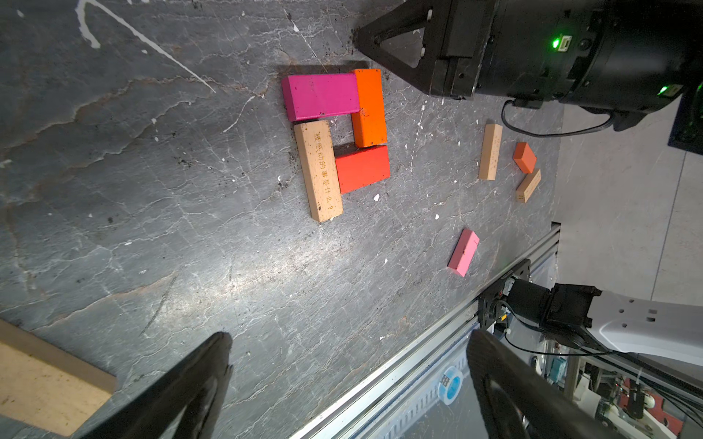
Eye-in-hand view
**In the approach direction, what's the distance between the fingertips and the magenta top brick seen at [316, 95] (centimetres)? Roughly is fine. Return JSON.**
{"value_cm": 14}

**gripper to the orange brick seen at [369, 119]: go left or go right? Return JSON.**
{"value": "right"}

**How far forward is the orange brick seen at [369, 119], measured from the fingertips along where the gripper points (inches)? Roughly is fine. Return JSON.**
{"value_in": 7}

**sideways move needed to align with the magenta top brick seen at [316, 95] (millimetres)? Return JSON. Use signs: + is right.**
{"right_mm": -26}

